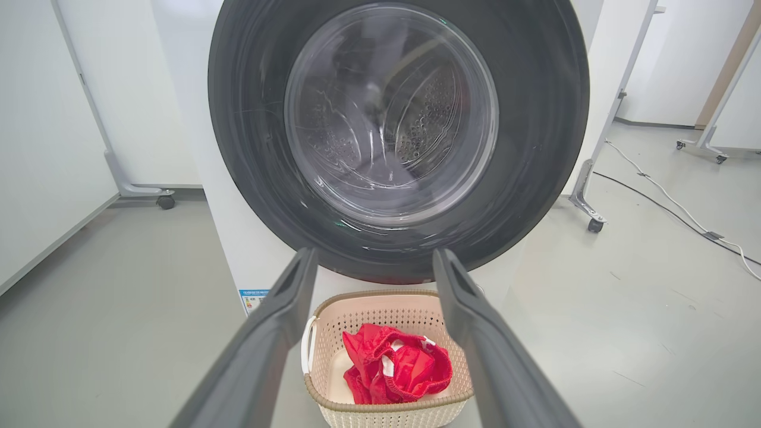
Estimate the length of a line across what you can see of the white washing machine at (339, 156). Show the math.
Physical span ≈ 51.4 cm
Opposite edges: (194, 156), (576, 156)
Apparent span = 576 - 194 = 382 px
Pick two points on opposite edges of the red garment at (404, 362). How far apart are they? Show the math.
Physical span ≈ 15.0 cm
Opposite edges: (354, 364), (450, 361)
Apparent span = √((450 - 354)² + (364 - 361)²) = 96 px
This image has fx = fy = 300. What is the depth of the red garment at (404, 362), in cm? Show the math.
Depth = focal length × physical span / apparent span = 300 × 15.0 / 96 = 46.9 cm
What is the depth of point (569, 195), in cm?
115.7
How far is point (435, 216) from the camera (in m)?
0.46
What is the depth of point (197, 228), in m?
0.97
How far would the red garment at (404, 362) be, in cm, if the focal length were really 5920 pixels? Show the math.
Depth = focal length × physical span / apparent span = 5920 × 15.0 / 96 = 925.0 cm
